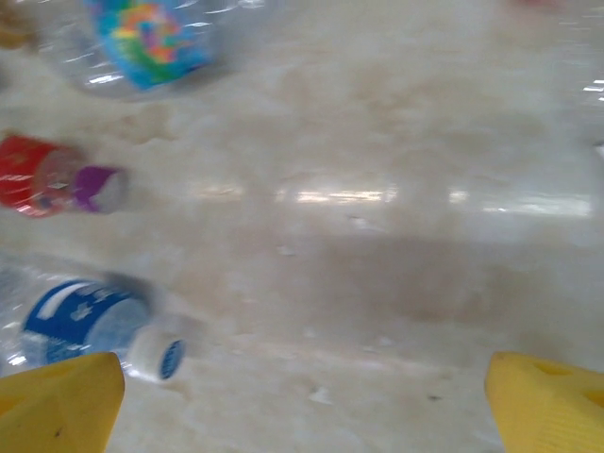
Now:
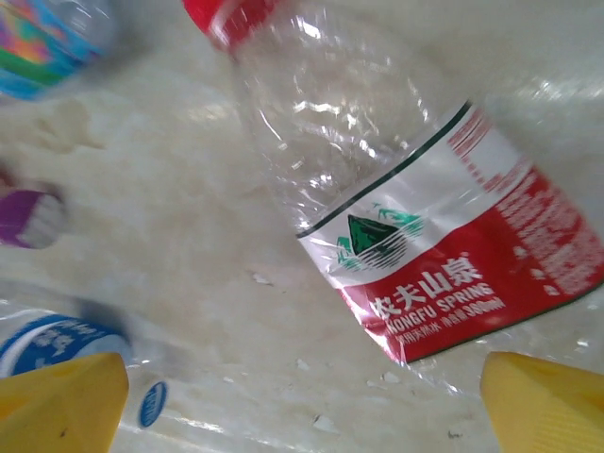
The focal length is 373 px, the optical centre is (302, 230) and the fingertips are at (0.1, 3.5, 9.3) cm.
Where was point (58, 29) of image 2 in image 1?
[190, 42]
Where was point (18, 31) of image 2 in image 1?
[163, 38]
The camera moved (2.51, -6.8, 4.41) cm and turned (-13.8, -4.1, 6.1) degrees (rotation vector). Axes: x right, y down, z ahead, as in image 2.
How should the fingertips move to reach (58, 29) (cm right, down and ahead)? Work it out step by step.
In image 1: (190, 42)
Lens distortion: small
Without the rotation = (190, 42) rotated by (13.8, 4.1, -6.1) degrees = (175, -68)
Disparity in x = 175 − 58 = 117 px
Pixels from centre = 175 − 302 = -127 px
Depth = (focal length × move right − pixels from centre × move ahead) / disparity = (373 × 2.51 − (-127) × 4.41) / 117 = (936.23 − (-560.07)) / 117 = 1496.3 / 117 = 12.8 cm
Right of the camera ≈ -8.5 cm
Down from the camera ≈ -7.0 cm
From the fingertips = (right, down, depth) − fingertips = (-8.5, -7.0, 12.8) − (0.1, 3.5, 9.3) = (-8.6, -10.5, 3.5) cm
Between the fingers? no
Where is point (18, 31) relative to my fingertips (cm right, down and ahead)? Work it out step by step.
In image 1: (163, 38)
Lens distortion: small
Without the rotation = (163, 38) rotated by (13.8, 4.1, -6.1) degrees = (145, -68)
Disparity in x = 145 − 18 = 127 px
Pixels from centre = 145 − 302 = -157 px
Depth = (focal length × move right − pixels from centre × move ahead) / disparity = (373 × 2.51 − (-157) × 4.41) / 127 = (936.23 − (-692.37)) / 127 = 1628.6 / 127 = 12.8 cm
Right of the camera ≈ -9.9 cm
Down from the camera ≈ -6.9 cm
From the fingertips = (right, down, depth) − fingertips = (-9.9, -6.9, 12.8) − (0.1, 3.5, 9.3) = (-10.0, -10.4, 3.5) cm
Between the fingers? no
